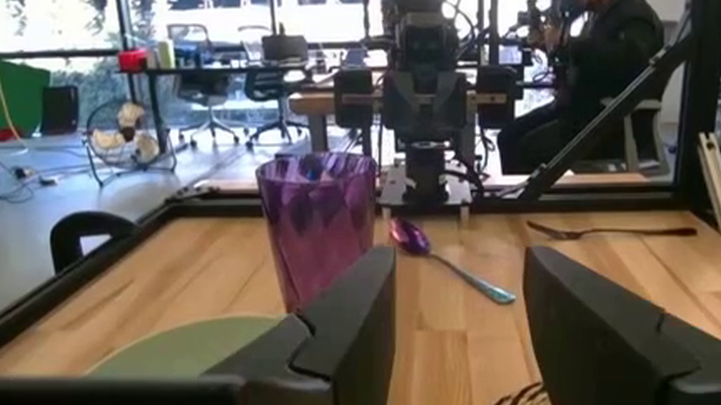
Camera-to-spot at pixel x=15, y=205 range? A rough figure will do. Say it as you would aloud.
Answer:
three hundred ninety-seven centimetres
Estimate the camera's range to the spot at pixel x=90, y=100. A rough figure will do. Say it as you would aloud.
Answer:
four hundred eighty-four centimetres
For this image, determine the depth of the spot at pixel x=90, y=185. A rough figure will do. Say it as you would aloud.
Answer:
four hundred thirty-three centimetres
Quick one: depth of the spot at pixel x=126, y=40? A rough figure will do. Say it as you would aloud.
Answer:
four hundred seventy-six centimetres
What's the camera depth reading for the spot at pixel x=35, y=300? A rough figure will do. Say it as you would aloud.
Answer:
fifty-seven centimetres
